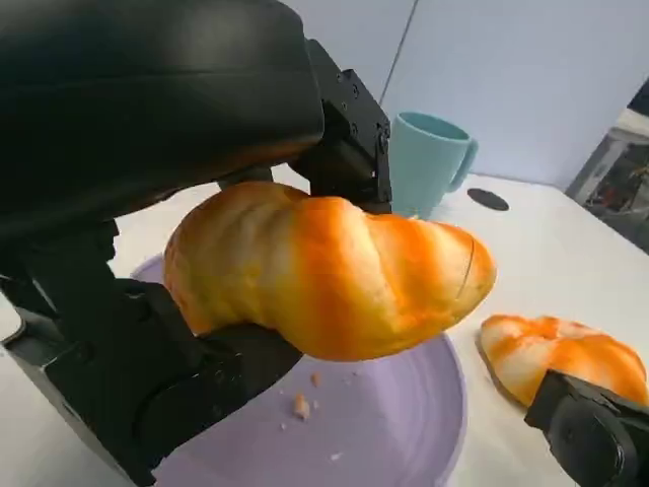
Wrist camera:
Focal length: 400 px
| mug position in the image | 425,163 |
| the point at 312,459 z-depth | 201 millimeters |
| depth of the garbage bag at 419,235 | can't see any garbage bag |
